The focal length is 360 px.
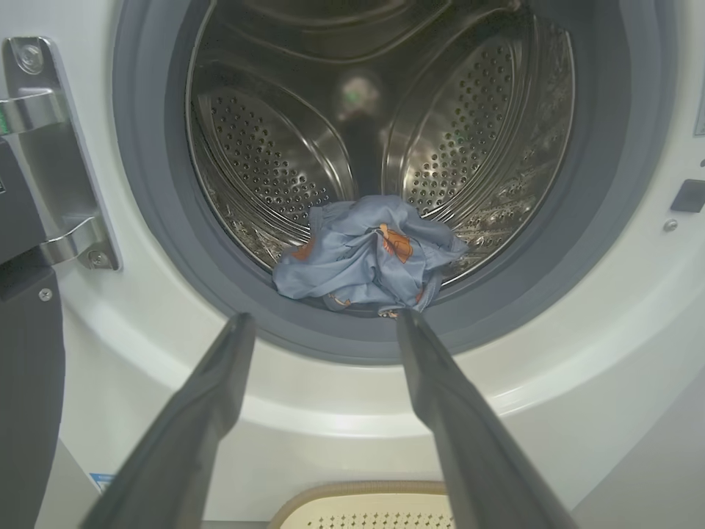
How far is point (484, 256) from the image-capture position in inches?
13.46

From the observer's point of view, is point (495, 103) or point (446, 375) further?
point (495, 103)

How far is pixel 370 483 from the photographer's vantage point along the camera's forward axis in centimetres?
37.8

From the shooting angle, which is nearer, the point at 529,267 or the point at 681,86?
the point at 681,86

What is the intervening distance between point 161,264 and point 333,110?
0.391 meters

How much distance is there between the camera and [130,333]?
27.4cm

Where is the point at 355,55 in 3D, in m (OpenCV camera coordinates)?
(0.005, -0.291, 0.508)

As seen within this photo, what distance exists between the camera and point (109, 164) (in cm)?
21.4

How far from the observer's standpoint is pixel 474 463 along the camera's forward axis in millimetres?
61

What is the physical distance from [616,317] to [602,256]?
0.212 ft

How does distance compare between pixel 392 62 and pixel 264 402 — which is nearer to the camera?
pixel 264 402

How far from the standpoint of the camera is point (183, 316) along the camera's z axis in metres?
0.275

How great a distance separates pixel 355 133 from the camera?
56.2 cm

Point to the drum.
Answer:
(276, 148)

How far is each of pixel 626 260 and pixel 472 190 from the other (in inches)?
13.32

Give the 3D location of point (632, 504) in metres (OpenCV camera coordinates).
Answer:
(0.419, 0.357, 0.508)

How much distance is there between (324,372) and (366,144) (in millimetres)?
384

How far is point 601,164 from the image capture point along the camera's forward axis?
242 millimetres
